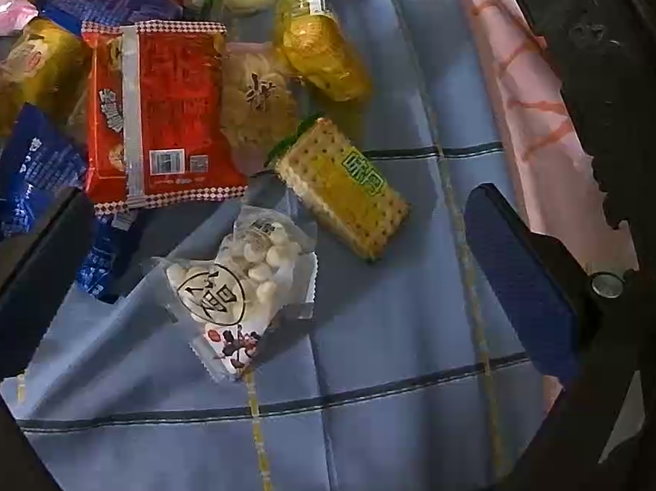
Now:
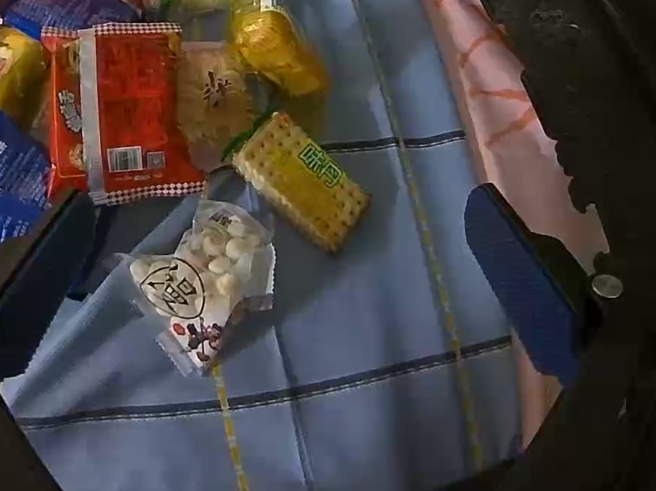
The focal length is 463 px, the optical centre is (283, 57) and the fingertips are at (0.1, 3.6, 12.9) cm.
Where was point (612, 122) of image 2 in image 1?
[646, 138]
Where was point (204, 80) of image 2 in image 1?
[247, 83]
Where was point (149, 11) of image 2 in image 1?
[191, 9]
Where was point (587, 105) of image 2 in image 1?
[623, 119]
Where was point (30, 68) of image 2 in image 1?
[66, 63]
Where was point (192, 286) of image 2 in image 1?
[232, 294]
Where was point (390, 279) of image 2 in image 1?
[425, 289]
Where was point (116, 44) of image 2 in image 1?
[160, 42]
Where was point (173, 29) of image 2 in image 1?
[218, 29]
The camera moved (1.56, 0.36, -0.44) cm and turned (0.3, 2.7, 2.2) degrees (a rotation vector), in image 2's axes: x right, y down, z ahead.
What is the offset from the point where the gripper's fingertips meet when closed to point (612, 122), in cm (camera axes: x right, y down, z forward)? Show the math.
Same point in image 1: (646, 138)
Lens distortion: too large to triangulate
Depth ≈ 25.7 cm
Right of the camera ≈ 22.6 cm
Down from the camera ≈ 4.5 cm
Offset = (right, down, depth) - fingertips = (22.6, 4.5, 25.7) - (0.1, 3.6, 12.9) = (22.5, 0.9, 12.8) cm
Between the fingers? no
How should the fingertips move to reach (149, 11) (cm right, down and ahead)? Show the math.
Same point in image 1: (191, 9)
Lens distortion: too large to triangulate
Depth ≈ 34.3 cm
Right of the camera ≈ -10.2 cm
Down from the camera ≈ -3.5 cm
Offset = (right, down, depth) - fingertips = (-10.2, -3.5, 34.3) - (0.1, 3.6, 12.9) = (-10.3, -7.1, 21.4) cm
Between the fingers? no
